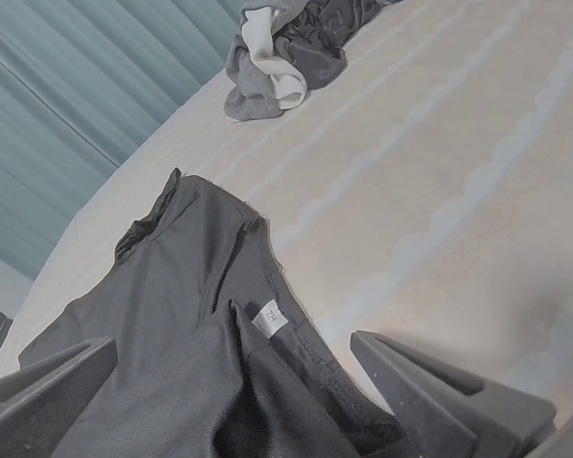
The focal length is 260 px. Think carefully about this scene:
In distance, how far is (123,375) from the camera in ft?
0.58

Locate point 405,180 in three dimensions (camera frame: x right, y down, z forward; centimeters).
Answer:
(7.6, -2.9, 16.0)

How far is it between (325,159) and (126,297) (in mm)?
252

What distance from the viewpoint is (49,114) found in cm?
112.0

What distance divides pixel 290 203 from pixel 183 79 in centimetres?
156.9

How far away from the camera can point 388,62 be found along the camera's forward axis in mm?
252

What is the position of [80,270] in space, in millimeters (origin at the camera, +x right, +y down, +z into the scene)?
(-474, 108, 477)

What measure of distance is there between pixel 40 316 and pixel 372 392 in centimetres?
80.0

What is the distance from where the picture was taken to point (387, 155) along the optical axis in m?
0.18

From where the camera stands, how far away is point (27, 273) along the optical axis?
1.67m

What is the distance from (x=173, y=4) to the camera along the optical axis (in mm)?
1089

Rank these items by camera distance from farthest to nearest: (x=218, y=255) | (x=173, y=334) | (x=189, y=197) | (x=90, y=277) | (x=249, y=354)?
(x=90, y=277)
(x=189, y=197)
(x=218, y=255)
(x=173, y=334)
(x=249, y=354)

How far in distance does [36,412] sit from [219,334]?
0.318 feet

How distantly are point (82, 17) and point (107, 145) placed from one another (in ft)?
2.82

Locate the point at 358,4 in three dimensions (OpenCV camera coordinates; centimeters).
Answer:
(14.1, -36.6, 34.4)

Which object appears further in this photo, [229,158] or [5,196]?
[5,196]

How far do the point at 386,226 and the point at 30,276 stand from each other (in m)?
2.99

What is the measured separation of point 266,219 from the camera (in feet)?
0.70

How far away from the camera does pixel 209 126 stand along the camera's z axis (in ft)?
1.65

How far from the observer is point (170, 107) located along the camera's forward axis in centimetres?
140.4

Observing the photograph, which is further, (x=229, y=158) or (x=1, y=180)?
(x=1, y=180)

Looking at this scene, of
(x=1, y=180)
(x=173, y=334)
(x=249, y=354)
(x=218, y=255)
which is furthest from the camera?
(x=1, y=180)

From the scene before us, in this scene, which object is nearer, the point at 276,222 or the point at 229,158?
the point at 276,222
